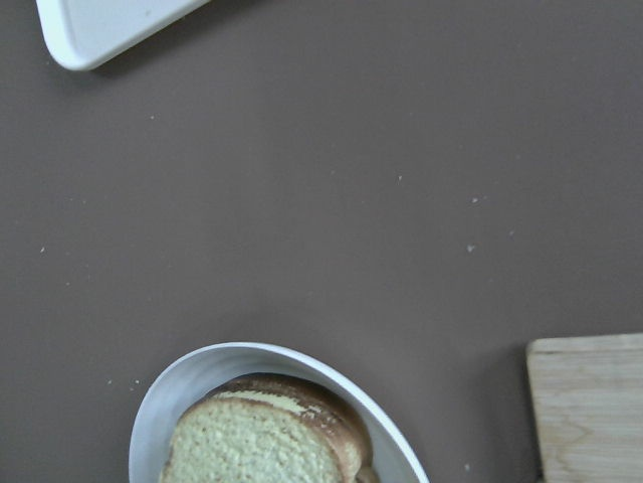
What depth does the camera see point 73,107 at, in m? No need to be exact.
0.32 m

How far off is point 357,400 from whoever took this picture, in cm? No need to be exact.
24 cm

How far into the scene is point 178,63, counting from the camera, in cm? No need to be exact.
28 cm

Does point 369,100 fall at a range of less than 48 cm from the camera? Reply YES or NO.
YES

